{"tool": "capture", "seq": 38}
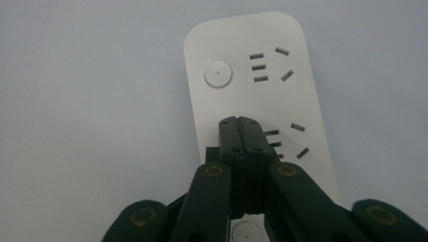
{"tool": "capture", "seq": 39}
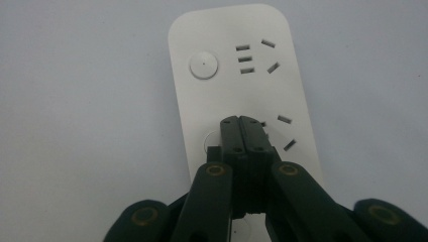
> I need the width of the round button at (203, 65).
14 millimeters.
